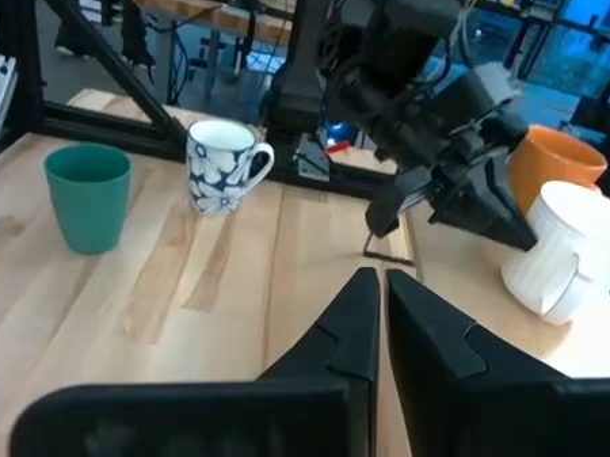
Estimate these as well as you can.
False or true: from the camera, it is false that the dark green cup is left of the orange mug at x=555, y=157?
false
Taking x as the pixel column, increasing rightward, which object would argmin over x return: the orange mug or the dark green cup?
the dark green cup
